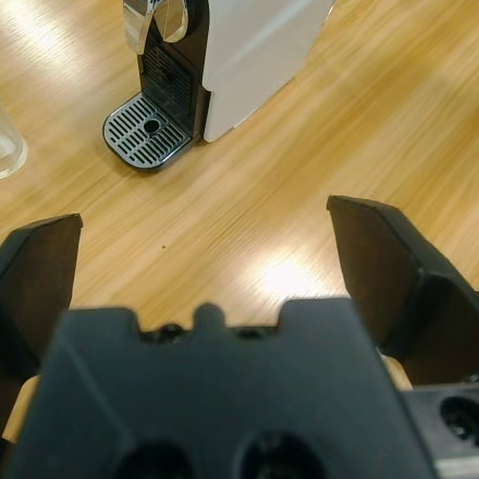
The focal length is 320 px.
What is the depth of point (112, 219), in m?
0.361
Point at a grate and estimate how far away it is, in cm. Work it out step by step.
Position in the image: (142, 135)
Endpoints: (116, 111), (169, 160)
Apparent size = √((169 - 116)² + (160 - 111)²) = 72 px
Actual size ≈ 8.3 cm
Distance = focal length × actual size / apparent size = 320 × 8.3 / 72 = 36.9 cm
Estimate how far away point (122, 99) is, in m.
0.401
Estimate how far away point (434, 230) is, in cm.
39.8
